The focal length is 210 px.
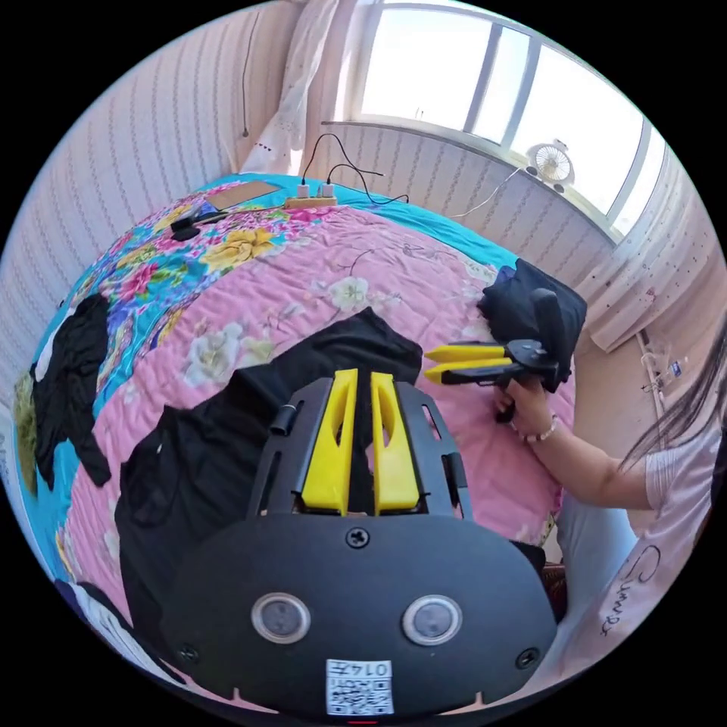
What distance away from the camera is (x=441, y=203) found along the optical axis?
3.460 feet

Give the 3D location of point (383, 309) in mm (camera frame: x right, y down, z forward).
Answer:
(34, -122, 409)

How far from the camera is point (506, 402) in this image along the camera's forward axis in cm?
28.8

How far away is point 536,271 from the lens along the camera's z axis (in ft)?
1.370

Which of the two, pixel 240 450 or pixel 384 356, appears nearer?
pixel 240 450

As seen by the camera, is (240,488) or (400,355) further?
(400,355)

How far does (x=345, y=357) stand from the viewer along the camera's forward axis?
0.339 meters

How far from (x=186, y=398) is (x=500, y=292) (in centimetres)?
63.6

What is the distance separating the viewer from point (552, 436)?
0.842 feet

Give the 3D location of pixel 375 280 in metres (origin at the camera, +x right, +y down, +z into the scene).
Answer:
(0.019, -0.200, 0.445)

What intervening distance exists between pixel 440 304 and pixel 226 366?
43.8cm

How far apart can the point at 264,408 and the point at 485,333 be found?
0.443 meters

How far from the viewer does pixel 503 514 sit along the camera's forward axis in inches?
9.84

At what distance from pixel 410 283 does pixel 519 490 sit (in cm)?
47.0

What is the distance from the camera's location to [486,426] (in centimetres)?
31.6

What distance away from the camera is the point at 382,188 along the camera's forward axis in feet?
3.759

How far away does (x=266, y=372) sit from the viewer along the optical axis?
0.295m

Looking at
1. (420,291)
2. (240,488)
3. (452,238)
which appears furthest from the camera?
(452,238)

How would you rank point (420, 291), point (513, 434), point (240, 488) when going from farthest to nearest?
1. point (420, 291)
2. point (513, 434)
3. point (240, 488)

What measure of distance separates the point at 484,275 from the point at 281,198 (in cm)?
82.8

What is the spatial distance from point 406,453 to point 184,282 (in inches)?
24.49

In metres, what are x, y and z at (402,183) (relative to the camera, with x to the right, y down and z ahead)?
(0.236, -1.228, 1.062)

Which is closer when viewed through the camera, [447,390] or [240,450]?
[240,450]
